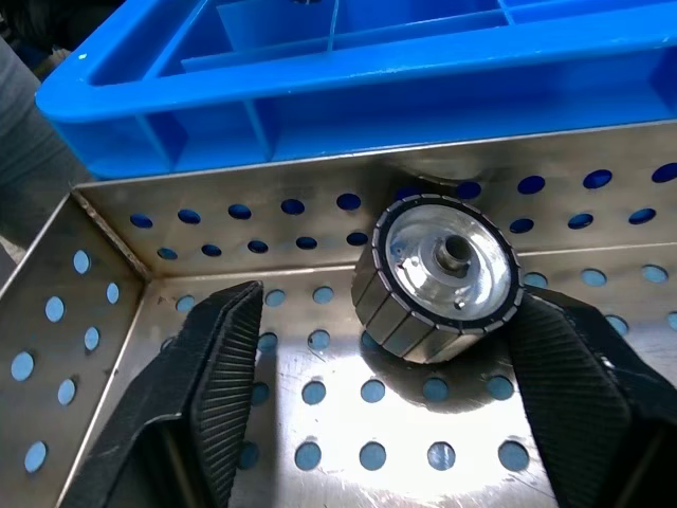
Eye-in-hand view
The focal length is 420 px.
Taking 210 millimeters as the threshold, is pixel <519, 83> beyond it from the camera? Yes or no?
no
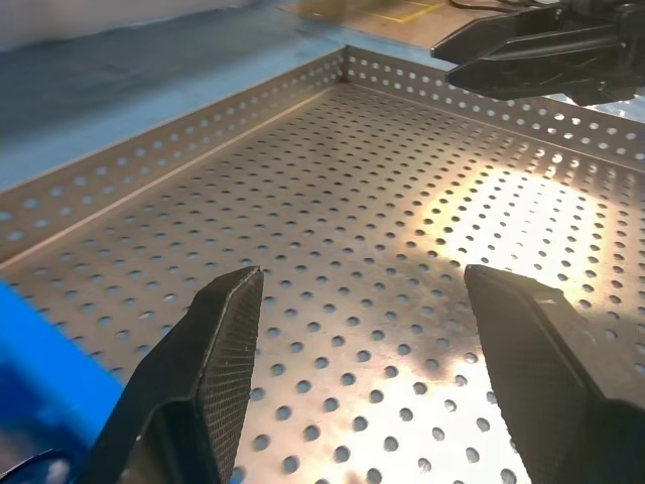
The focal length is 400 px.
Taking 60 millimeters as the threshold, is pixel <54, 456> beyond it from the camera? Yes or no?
yes
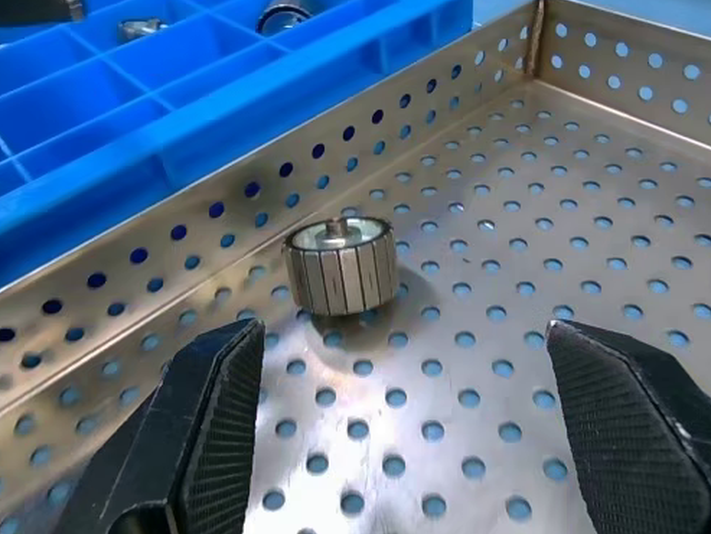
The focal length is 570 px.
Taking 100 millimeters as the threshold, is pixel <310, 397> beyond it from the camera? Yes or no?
yes
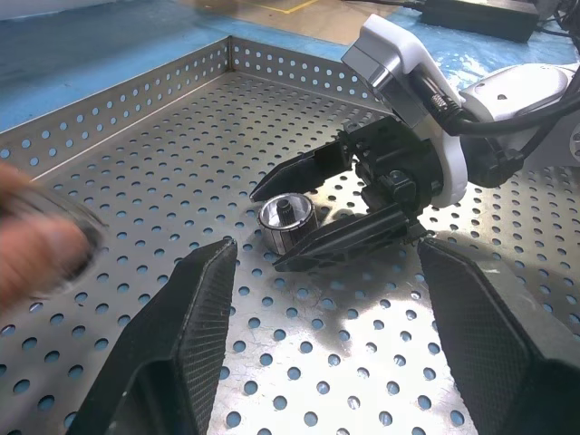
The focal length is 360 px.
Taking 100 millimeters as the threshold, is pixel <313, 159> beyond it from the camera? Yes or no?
yes
